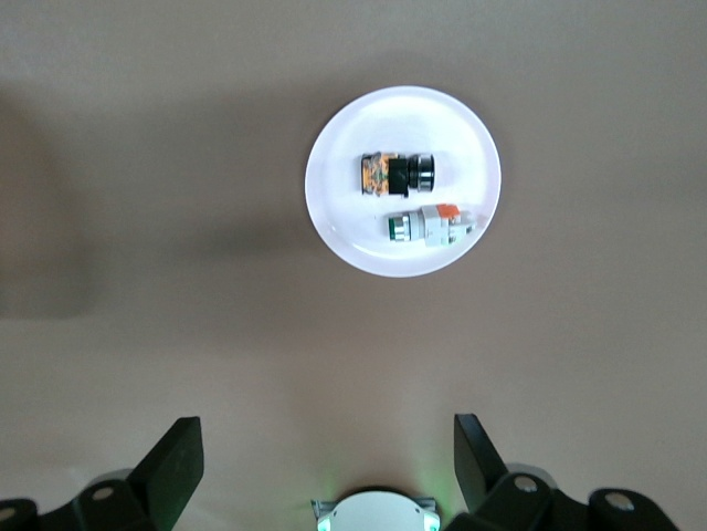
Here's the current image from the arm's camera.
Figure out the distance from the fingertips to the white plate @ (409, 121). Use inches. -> Around 12.0 inches.
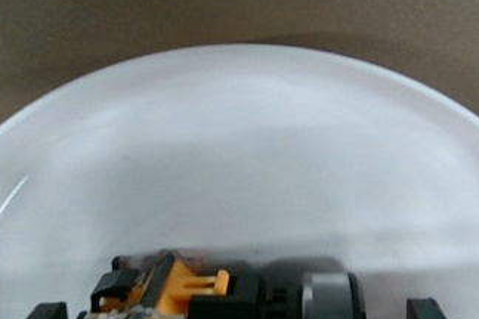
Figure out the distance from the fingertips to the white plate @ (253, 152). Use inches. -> Around 2.0 inches.
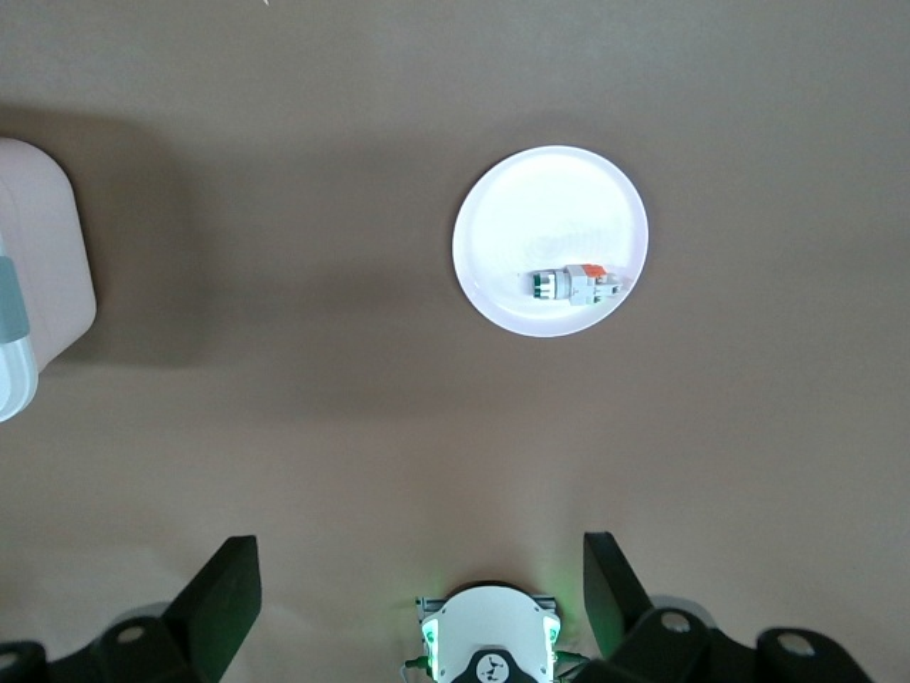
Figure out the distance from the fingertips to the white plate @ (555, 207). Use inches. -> Around 16.4 inches.
